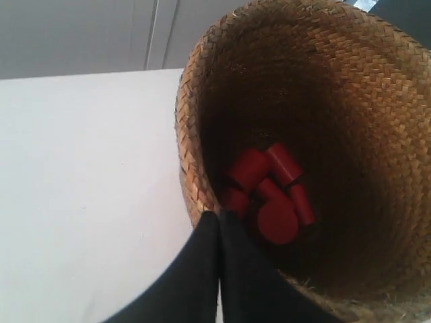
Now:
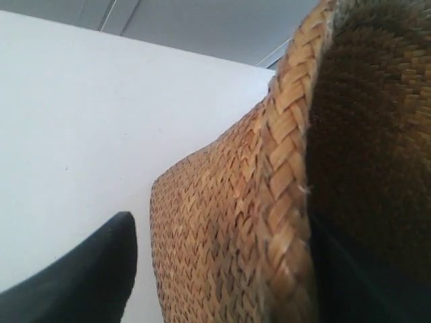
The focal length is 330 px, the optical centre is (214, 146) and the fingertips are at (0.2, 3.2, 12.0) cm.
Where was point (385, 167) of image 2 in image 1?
[342, 116]
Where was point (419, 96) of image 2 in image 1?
[337, 58]
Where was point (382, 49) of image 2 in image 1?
[289, 35]
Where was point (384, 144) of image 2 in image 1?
[335, 99]
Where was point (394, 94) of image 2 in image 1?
[320, 61]
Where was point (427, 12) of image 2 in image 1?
[301, 7]
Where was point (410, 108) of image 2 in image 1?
[336, 68]
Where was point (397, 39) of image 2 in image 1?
[295, 27]
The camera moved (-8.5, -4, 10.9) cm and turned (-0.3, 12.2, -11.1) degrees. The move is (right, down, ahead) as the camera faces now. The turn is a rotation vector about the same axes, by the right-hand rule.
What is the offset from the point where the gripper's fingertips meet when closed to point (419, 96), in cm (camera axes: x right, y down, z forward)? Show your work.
Match in image 1: (337, 58)
Lens distortion: small
Without the rotation = (337, 58) rotated by (0.3, -12.2, 11.1) degrees = (276, 79)
Disparity in x = 276 - 419 = -143 px
Pixels from centre = 276 - 214 = 62 px
Depth = (focal length × move right - pixels from centre × move ahead) / disparity = (330 × (-8.5) - 62 × 10.9) / (-143) = (-2805 - 675.8) / (-143) = -3480.8 / (-143) = 24.3 cm
Right of the camera ≈ 14.9 cm
Down from the camera ≈ -3.6 cm
Offset = (right, down, depth) - fingertips = (14.9, -3.6, 24.3) - (0.2, 3.2, 12.0) = (14.7, -6.8, 12.3) cm
If I closed now, would that point be between the fingertips? no
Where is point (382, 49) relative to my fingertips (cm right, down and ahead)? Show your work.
Match in image 1: (289, 35)
Lens distortion: small
Without the rotation = (289, 35) rotated by (0.3, -12.2, 11.1) degrees = (237, 46)
Disparity in x = 237 - 382 = -145 px
Pixels from centre = 237 - 214 = 23 px
Depth = (focal length × move right - pixels from centre × move ahead) / disparity = (330 × (-8.5) - 23 × 10.9) / (-145) = (-2805 - 250.7) / (-145) = -3055.7 / (-145) = 21.1 cm
Right of the camera = (x - centre x) × depth / focal length = (382 - 214) × 21.1 / 330 = 10.7 cm
Down from the camera = (y - centre y) × depth / focal length = (49 - 146) × 21.1 / 330 = -6.2 cm
Offset = (right, down, depth) - fingertips = (10.7, -6.2, 21.1) - (0.2, 3.2, 12.0) = (10.5, -9.4, 9.1) cm
If I closed now, would that point be between the fingertips? no
